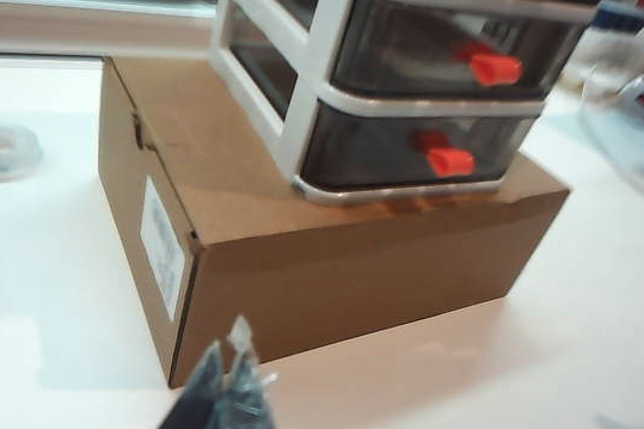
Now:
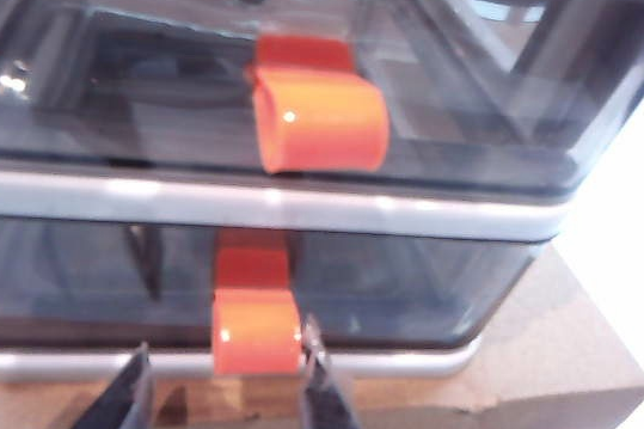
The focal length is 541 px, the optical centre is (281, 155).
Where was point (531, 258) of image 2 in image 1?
[530, 126]
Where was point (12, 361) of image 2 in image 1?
[348, 194]
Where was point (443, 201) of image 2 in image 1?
[510, 102]
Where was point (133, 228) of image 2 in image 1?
[412, 121]
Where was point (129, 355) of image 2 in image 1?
[386, 189]
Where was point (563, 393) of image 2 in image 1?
[540, 194]
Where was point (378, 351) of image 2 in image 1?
[470, 182]
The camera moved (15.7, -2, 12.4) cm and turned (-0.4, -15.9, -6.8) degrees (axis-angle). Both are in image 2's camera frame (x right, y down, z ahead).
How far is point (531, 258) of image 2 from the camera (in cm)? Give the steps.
In image 1: (530, 126)
Lens distortion: small
Without the rotation = (530, 126) rotated by (0.4, 15.9, 6.8) degrees = (747, 162)
Shift in x = 747 - 531 = 216 px
Pixels from centre = 747 - 281 = 466 px
Depth = (focal length · move right - pixels from centre · move ahead) / shift = (541 · 15.7 - 466 · 12.4) / 216 = (8493.7 - 5778.4) / 216 = 2715.3 / 216 = 12.6 cm
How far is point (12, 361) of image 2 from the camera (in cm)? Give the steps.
In image 1: (348, 194)
Lens distortion: small
Without the rotation = (348, 194) rotated by (0.4, 15.9, 6.8) degrees = (504, 211)
Shift in x = 504 - 12 = 492 px
Pixels from centre = 504 - 281 = 223 px
Depth = (focal length · move right - pixels from centre · move ahead) / shift = (541 · 15.7 - 223 · 12.4) / 492 = (8493.7 - 2765.2) / 492 = 5728.5 / 492 = 11.6 cm
